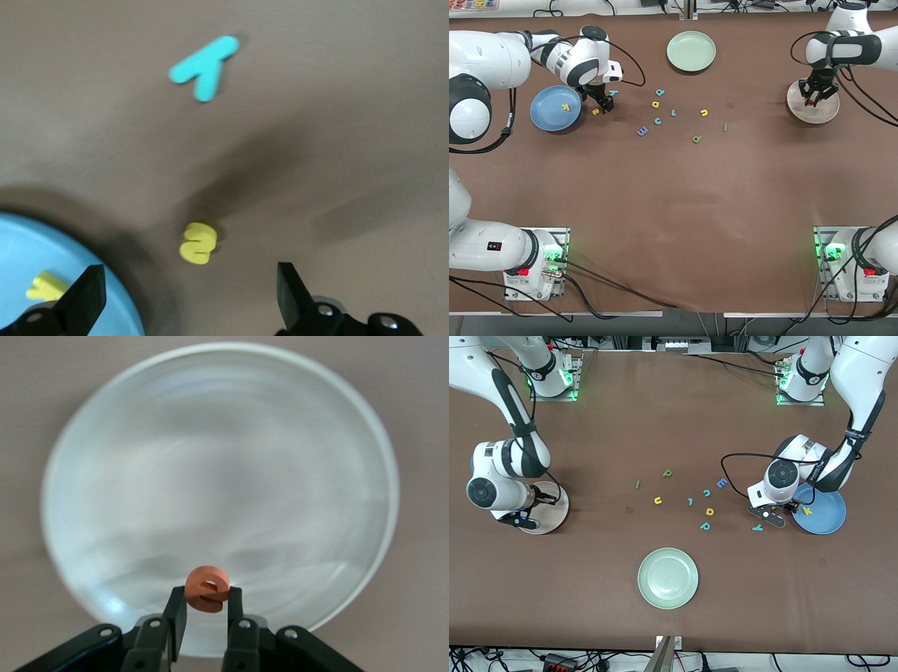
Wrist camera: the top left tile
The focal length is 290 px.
> how much further forward from fingertips to the blue plate at 13,253
Give it in cm.
approx. 3.8 cm
> Sideways, where's the blue plate at 13,253 compared to the fingertips in cm?
12.9 cm to the left
